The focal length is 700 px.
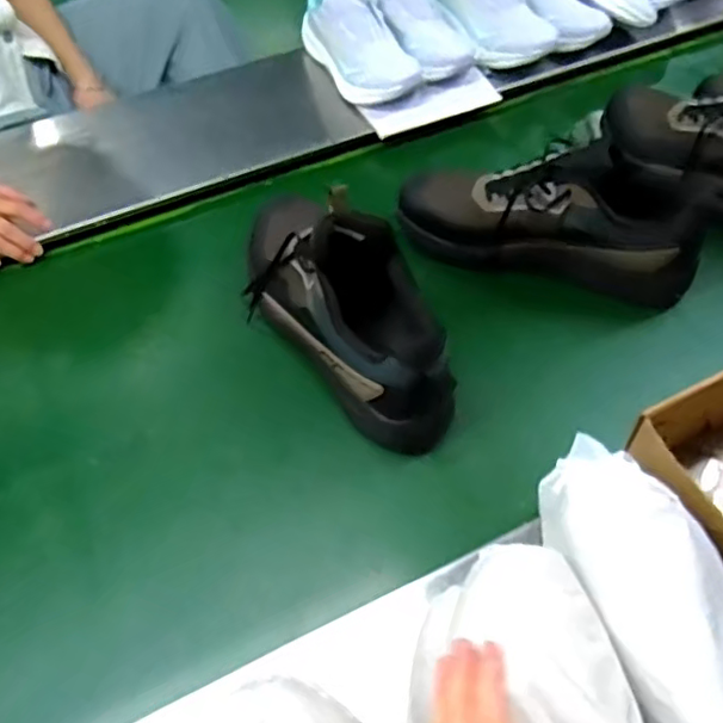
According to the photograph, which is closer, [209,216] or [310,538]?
[310,538]

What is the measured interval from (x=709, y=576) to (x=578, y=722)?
13.9 cm

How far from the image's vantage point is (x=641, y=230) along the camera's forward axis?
0.705m

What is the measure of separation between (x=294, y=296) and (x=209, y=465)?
18.6 centimetres

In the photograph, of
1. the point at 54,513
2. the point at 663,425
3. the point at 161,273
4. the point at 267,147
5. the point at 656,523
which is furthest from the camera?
the point at 267,147

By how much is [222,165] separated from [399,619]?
24.95 inches

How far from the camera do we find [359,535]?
0.637 meters

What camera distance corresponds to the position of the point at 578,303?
0.814 m

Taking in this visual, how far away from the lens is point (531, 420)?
706 millimetres

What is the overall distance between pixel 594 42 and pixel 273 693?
36.38 inches

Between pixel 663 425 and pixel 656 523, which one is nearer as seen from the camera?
pixel 656 523

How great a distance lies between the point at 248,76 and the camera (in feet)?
3.240

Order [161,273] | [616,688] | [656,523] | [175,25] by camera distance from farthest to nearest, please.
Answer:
[175,25] → [161,273] → [656,523] → [616,688]

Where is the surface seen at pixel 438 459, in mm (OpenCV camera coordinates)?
(74, 95, 680)

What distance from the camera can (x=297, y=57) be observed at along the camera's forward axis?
39.67 inches

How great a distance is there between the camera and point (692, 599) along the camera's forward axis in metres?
0.439

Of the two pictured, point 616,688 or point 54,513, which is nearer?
point 616,688

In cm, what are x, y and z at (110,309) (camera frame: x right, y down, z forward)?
(-30.9, -6.4, 85.4)

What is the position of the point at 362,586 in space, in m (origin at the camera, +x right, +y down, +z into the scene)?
(0.000, 0.198, 0.619)

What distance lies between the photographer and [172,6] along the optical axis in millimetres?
1125

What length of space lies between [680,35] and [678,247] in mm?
541

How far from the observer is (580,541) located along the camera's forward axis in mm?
485

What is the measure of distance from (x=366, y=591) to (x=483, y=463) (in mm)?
165
